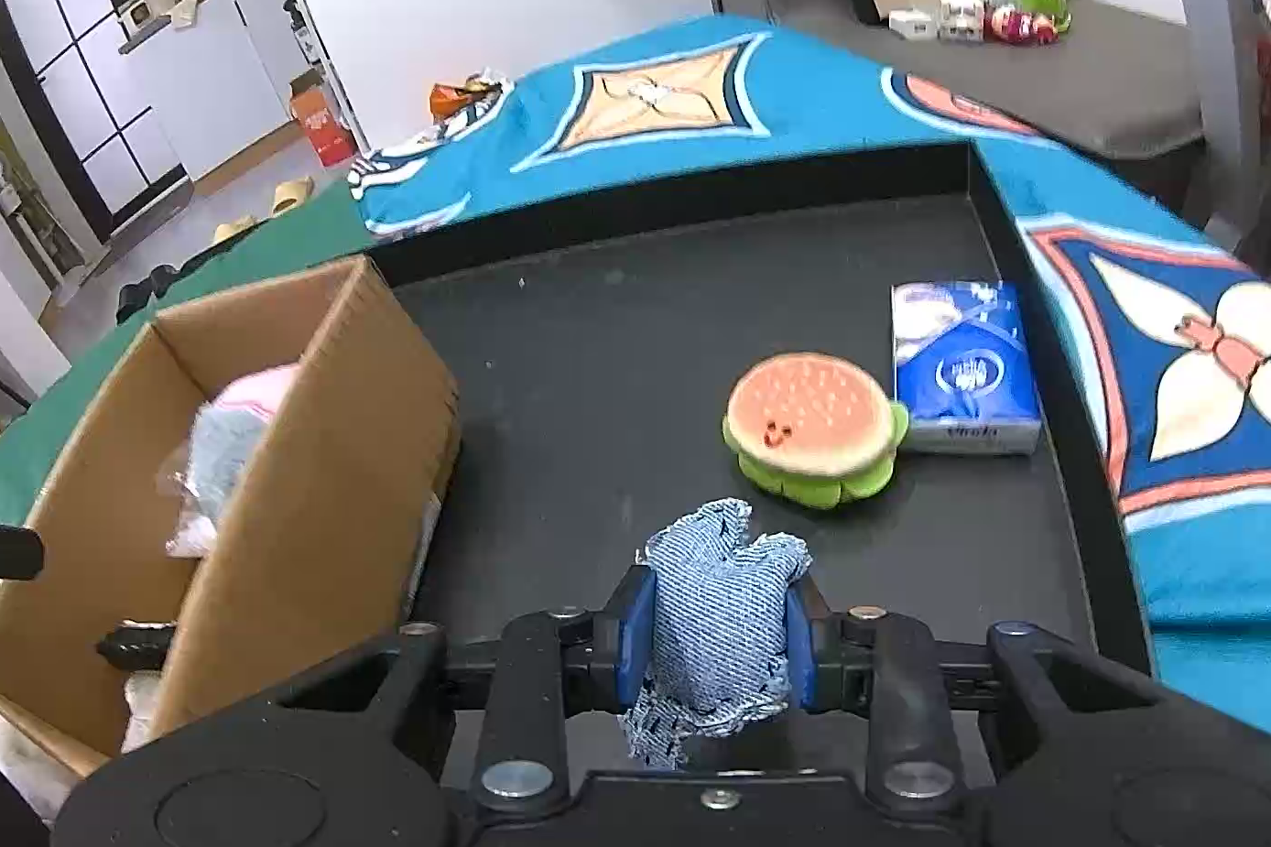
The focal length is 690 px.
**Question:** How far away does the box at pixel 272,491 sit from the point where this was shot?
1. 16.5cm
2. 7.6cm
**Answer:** 1. 16.5cm

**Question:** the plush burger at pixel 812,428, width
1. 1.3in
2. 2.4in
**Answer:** 2. 2.4in

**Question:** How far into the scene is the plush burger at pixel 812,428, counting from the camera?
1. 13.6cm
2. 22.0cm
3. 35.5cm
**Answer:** 2. 22.0cm

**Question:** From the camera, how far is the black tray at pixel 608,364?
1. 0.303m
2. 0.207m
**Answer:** 1. 0.303m

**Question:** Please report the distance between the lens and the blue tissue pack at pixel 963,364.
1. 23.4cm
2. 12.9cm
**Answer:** 1. 23.4cm

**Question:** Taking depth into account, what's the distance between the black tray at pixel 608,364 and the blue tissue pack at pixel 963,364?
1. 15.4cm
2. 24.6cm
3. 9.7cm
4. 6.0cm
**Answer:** 1. 15.4cm

